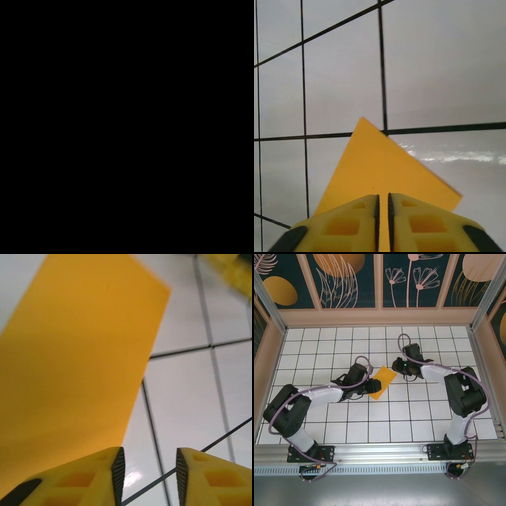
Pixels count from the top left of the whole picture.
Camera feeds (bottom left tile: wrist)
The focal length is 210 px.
how far away is the paper at (65, 385) from the camera in this shot
Report lengths in cm. Tell me briefly. -> Depth: 13.1 cm.
Could you tell me how far to the left or right the paper at (65, 385) is from the fingers in cm? Tell me briefly. -> Just about 5.4 cm to the left.
you need to point at the paper at (65, 385) - up or down in your camera picture? Tell me briefly. -> It has to go up to point at the paper at (65, 385).
